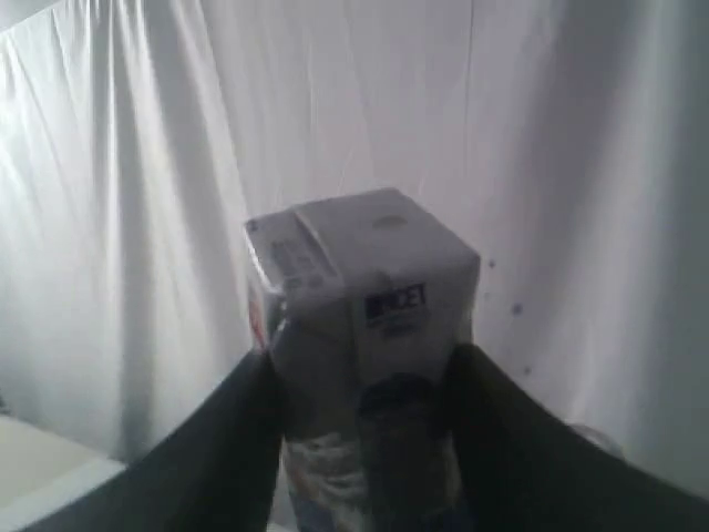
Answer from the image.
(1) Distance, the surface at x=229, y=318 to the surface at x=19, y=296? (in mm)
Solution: 635
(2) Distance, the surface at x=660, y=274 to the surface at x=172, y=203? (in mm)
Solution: 692
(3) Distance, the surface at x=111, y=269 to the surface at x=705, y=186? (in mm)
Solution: 937
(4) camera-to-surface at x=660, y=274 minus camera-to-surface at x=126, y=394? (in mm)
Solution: -521
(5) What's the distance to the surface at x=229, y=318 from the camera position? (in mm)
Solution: 863
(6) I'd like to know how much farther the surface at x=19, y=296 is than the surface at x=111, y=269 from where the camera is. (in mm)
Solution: 183
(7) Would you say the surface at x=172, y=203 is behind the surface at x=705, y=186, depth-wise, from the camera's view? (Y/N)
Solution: Y
